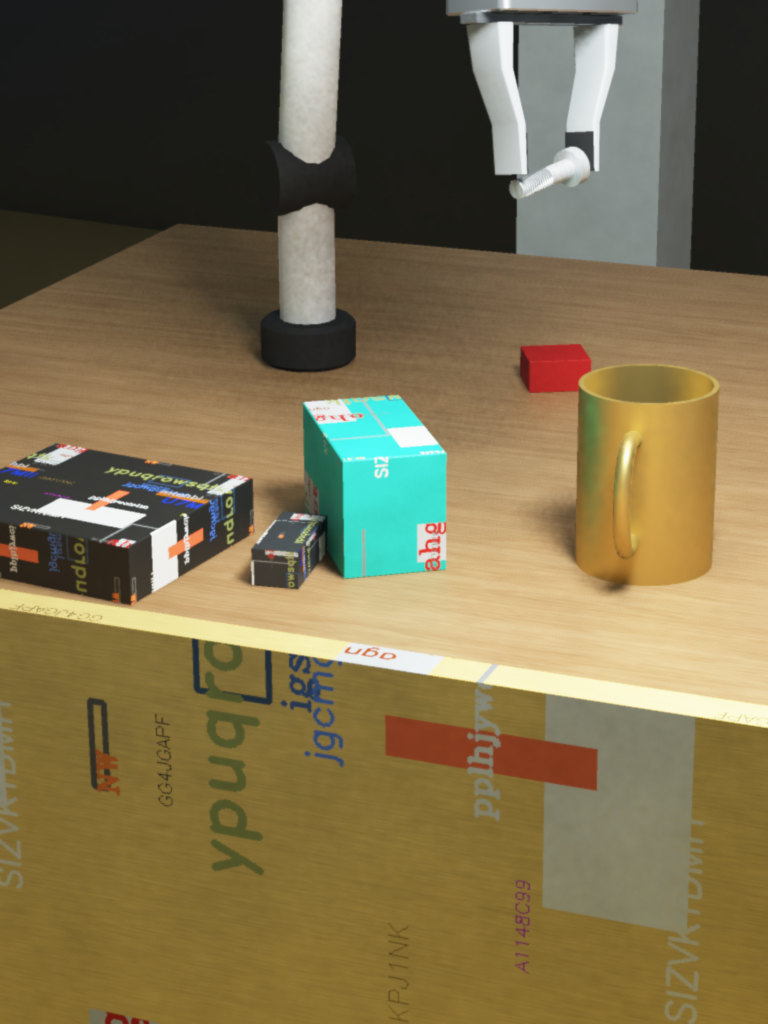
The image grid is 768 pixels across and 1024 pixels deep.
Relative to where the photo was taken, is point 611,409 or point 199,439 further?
point 199,439

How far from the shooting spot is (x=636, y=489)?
144.0 cm

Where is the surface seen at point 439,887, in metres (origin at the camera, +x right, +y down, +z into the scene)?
(0.024, 0.163, 1.071)

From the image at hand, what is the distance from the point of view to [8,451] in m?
1.705

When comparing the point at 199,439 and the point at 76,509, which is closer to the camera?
the point at 76,509

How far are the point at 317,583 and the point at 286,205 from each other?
0.461m

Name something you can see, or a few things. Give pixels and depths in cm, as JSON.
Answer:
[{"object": "block", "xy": [553, 367], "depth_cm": 182.0}]

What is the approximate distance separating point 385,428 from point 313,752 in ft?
1.510

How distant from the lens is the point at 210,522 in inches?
59.02

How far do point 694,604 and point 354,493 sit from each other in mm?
210

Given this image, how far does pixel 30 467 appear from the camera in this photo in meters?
1.557

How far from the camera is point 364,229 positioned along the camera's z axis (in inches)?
187.36

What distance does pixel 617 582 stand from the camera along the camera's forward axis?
146.4 centimetres

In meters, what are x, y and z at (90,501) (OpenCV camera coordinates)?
(-0.178, -0.006, 1.496)

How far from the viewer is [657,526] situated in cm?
144.7

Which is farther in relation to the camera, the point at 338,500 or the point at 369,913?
the point at 338,500

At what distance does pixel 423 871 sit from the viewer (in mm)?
1071

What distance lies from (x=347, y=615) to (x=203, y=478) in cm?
16.8
